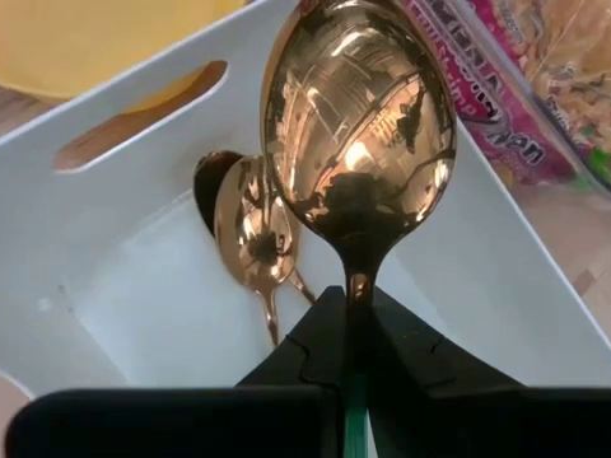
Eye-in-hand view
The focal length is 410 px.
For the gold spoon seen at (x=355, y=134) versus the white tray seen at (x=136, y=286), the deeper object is the white tray.
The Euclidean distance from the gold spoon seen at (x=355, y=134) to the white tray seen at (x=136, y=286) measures 0.116 m.
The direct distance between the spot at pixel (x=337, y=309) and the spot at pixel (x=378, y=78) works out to 0.051 m.
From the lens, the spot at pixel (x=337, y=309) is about 0.088 m away.
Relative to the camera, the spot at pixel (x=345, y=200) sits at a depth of 0.091 m.
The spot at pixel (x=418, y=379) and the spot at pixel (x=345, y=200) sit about 0.043 m from each other.
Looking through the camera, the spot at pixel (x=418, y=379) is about 0.060 m away.
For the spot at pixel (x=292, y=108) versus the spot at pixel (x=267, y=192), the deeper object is the spot at pixel (x=267, y=192).
